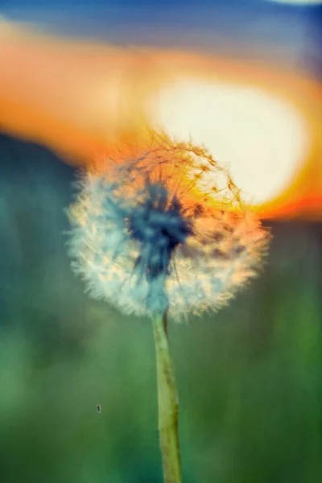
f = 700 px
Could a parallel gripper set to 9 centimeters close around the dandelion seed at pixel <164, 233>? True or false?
true

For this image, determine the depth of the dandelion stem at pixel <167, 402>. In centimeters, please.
approx. 16.1 centimeters

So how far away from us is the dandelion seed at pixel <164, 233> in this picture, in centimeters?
approx. 15.6 centimeters

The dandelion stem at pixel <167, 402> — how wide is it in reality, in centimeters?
approx. 0.4 centimeters

